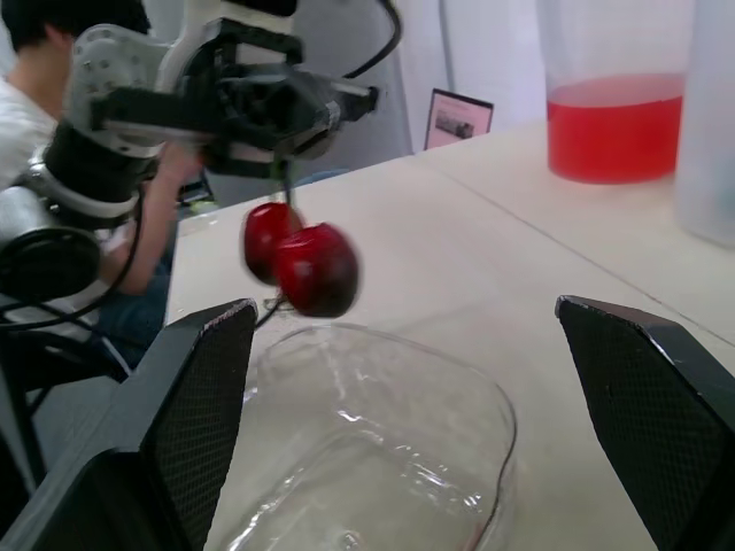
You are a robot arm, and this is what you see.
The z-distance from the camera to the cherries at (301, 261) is 0.138 meters.
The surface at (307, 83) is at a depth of 0.138 meters.
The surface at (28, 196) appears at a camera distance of 0.289 meters.
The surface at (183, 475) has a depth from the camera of 0.063 meters.
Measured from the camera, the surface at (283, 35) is 0.199 meters away.
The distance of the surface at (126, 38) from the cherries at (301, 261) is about 0.206 meters.
